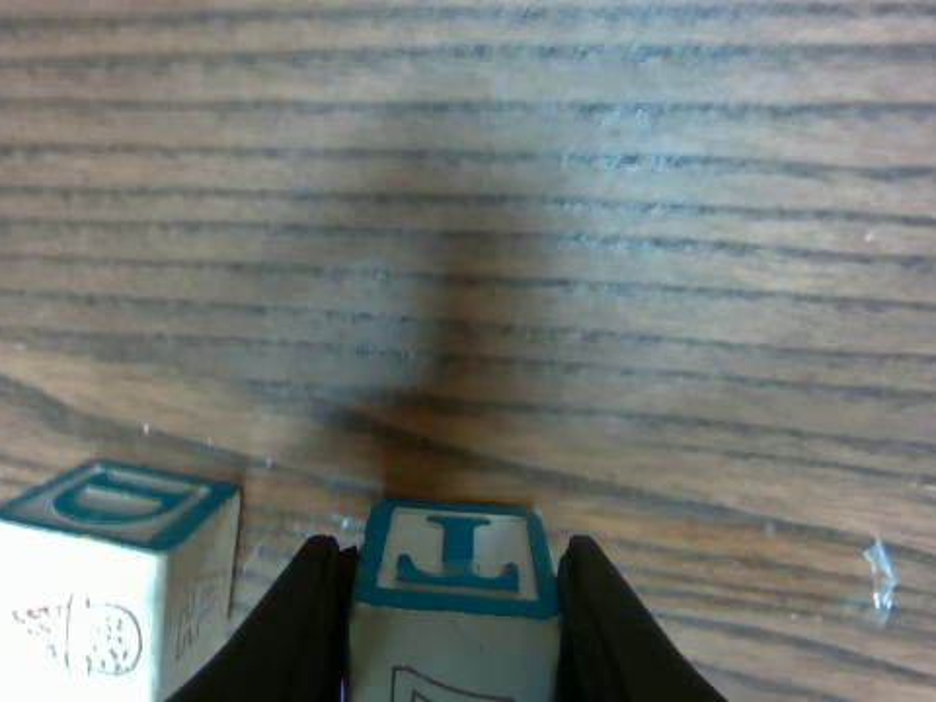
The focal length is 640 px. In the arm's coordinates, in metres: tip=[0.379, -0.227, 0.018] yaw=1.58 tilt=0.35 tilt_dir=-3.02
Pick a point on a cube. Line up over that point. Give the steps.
Cube: pixel (457, 597)
Where the gripper would land: (429, 576)
Error right in the image: about 0.004 m
Error up in the image: about 0.004 m
Image right, in the arm's axes = (cos(yaw), sin(yaw)) = (cos(1.58), sin(1.58)) = (-0.009, 1.000)
Image up, in the arm's axes = (-sin(yaw), cos(yaw)) = (-1.000, -0.009)
Move = error right * image right + error up * image up = 0.004 * (-0.009, 1.000) + 0.004 * (-1.000, -0.009) = (-0.004, 0.004) m
Target = tip + move = (0.379, -0.227) + (-0.004, 0.004) = (0.375, -0.223) m
Length of the move = sqrt((-0.004)^2 + 0.004^2) = 0.006 m
Lined up already (within 0.02 m)? 0.006 < 0.02, so yes
